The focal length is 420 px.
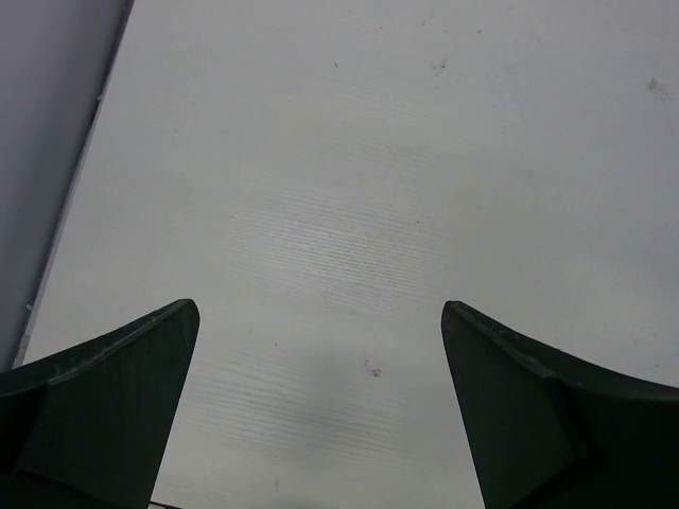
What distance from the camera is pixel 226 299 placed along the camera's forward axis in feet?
1.115

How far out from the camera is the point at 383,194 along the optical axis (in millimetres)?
350

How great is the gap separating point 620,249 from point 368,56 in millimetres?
272

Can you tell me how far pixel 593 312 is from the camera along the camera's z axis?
339 mm

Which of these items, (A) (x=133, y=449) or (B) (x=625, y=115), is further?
(B) (x=625, y=115)

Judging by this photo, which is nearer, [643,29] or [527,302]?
[527,302]

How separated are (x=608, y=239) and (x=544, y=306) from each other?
0.267 feet

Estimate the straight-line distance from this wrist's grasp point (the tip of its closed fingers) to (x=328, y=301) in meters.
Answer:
0.191

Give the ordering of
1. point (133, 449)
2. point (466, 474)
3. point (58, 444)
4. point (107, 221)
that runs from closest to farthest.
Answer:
point (58, 444), point (133, 449), point (466, 474), point (107, 221)

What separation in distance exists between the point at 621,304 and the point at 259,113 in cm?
34.5

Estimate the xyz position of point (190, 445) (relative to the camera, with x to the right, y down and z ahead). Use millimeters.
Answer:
(-115, 147, 327)

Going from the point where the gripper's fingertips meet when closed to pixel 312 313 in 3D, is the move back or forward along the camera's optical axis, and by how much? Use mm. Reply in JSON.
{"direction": "forward", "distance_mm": 189}

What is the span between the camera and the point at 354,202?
34.9 cm

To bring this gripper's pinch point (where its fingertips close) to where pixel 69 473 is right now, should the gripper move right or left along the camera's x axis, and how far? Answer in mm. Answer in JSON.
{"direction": "left", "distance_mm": 45}

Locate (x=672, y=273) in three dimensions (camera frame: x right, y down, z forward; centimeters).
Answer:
(28.2, 1.0, 34.3)

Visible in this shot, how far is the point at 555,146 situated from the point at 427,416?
253 mm

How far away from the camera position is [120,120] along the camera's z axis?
358 mm

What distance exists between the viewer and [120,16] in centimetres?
37.8

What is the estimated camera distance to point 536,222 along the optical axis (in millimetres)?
348

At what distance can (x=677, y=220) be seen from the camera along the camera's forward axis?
0.349 metres

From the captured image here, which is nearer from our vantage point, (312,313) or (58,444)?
(58,444)

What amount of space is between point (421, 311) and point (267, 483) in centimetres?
18.3

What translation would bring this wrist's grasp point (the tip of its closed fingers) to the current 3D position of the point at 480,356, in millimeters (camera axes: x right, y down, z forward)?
(45, 9, -38)

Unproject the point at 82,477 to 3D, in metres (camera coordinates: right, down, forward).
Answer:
(-0.051, 0.044, 0.082)

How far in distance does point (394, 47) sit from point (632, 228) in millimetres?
259

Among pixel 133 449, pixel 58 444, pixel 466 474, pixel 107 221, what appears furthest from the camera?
pixel 107 221

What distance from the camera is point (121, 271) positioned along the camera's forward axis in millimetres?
342
